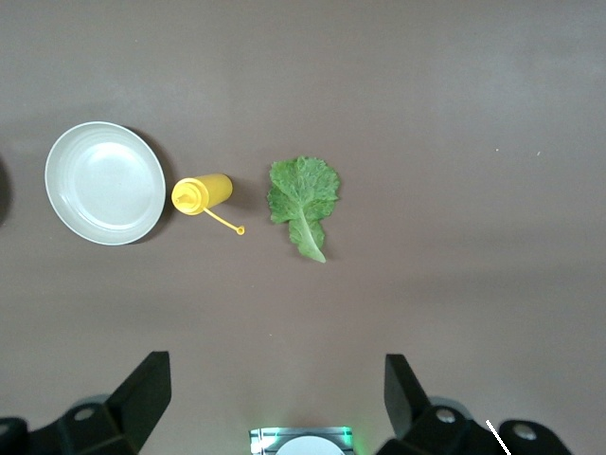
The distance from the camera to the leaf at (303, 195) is 0.580 metres.
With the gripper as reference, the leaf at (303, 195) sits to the right.
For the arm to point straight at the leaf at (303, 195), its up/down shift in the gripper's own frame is 0.063 metres up.
